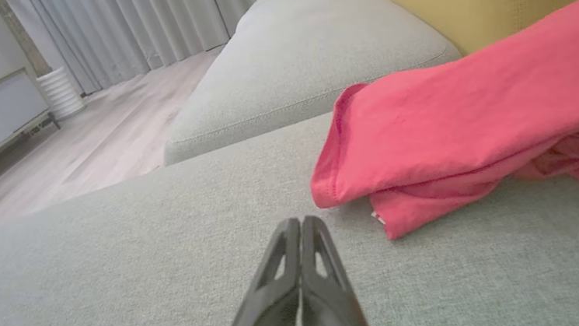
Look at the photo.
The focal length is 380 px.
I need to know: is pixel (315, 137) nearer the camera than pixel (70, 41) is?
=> Yes.
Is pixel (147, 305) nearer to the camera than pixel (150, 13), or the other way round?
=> Pixel (147, 305) is nearer.
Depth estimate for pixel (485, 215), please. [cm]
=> 21.8 cm from the camera.
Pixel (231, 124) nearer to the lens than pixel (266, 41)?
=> Yes.
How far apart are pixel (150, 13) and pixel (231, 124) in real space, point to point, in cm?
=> It comes to 360.3 cm.
